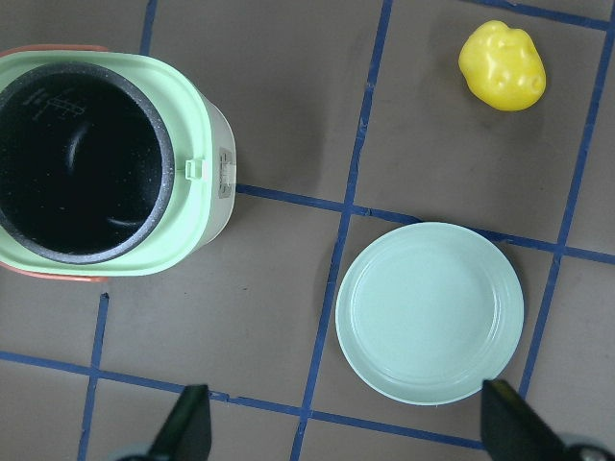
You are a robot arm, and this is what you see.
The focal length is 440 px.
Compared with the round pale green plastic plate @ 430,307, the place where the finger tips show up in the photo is lower.
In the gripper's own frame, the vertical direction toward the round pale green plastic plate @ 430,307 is down.
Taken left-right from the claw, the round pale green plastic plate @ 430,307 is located 12.0 cm right.
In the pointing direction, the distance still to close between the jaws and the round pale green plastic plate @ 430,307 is 32.7 cm.
